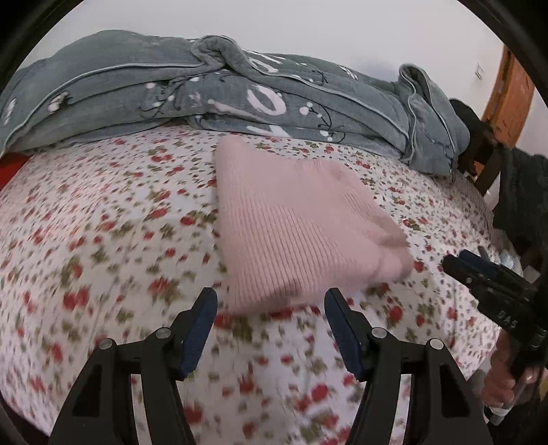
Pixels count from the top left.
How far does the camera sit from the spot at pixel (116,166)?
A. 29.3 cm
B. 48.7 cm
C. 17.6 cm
A
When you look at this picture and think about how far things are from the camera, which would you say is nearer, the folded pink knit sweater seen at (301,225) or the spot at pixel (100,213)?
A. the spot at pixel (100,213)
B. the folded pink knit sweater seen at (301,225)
B
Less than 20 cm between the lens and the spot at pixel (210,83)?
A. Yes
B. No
B
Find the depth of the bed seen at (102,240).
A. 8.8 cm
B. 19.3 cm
B
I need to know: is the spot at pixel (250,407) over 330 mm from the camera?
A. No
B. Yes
A
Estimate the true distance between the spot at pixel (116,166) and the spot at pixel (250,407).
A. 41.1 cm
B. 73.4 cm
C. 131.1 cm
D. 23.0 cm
A
